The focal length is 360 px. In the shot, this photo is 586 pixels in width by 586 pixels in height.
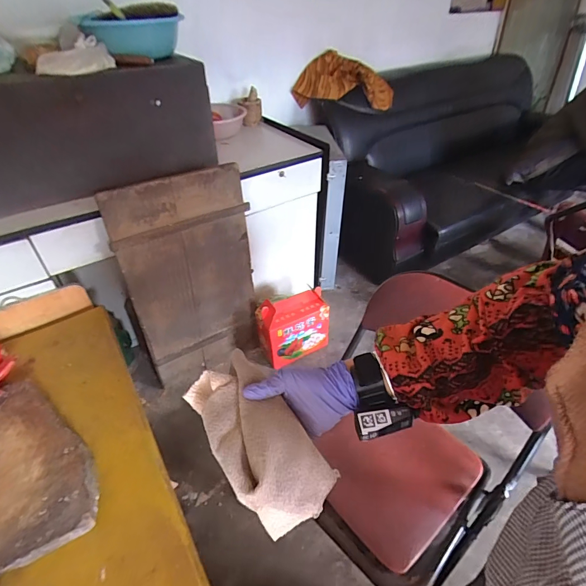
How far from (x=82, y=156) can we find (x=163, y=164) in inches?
9.32

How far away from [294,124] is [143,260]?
1.179m

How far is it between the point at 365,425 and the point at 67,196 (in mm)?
1165

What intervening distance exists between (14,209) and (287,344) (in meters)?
1.013

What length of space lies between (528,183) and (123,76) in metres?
2.007

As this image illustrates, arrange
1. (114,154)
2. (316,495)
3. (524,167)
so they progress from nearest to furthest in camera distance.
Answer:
(316,495) → (114,154) → (524,167)

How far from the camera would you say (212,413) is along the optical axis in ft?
1.430

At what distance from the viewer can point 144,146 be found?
117.3 cm

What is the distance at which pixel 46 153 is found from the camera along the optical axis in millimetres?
1058

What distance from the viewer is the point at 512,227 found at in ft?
7.730

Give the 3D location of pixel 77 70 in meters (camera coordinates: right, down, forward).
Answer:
(-0.597, -0.618, 1.011)

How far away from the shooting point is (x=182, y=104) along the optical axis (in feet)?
3.739

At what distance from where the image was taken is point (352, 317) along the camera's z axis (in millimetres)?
1772

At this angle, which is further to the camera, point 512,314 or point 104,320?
point 104,320

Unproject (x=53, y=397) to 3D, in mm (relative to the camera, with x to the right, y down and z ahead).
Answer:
(-612, 266, 932)

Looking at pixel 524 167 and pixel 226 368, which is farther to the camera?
pixel 524 167

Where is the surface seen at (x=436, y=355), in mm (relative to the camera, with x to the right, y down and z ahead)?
(164, 72, 416)

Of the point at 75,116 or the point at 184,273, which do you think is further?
the point at 184,273

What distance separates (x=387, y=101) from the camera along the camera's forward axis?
2033 mm

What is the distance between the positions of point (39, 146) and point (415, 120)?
194.7 cm

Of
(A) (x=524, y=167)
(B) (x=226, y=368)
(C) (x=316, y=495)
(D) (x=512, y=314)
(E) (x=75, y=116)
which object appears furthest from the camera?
(A) (x=524, y=167)

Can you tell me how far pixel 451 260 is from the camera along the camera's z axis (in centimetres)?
209.4

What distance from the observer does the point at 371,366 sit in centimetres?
46.8
